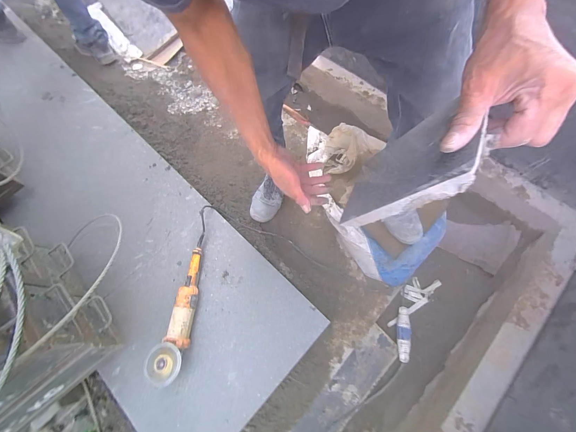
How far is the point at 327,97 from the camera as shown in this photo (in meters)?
1.484

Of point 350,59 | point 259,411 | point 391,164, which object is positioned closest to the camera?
point 391,164

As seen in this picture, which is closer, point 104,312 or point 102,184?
point 104,312

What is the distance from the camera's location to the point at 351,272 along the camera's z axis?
3.308ft

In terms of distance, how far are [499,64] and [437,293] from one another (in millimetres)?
1135

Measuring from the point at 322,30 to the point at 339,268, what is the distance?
0.782 m

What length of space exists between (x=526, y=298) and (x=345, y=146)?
86.6 cm

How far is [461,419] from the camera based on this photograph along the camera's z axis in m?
0.786

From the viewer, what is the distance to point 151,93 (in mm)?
1398

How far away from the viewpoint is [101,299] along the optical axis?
806mm

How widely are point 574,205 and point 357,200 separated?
47.12 inches

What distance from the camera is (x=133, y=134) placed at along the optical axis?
46.90 inches

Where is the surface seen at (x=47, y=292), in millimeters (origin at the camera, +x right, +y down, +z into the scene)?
(-604, 194, 648)

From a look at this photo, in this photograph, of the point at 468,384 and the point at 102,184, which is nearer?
the point at 468,384

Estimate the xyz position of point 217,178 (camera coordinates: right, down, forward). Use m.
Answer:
(-0.314, -0.168, 1.152)

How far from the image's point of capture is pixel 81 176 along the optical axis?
109.0 cm

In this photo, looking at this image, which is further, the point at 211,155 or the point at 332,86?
the point at 332,86

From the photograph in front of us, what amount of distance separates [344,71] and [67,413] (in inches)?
68.76

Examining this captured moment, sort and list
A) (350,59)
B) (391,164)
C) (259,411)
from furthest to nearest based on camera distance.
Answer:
(350,59) > (259,411) > (391,164)

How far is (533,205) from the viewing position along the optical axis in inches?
42.55

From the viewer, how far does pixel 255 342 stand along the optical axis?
32.26 inches

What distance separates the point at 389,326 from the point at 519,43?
108.9cm

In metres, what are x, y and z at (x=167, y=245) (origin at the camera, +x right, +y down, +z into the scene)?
(-0.443, 0.107, 0.949)
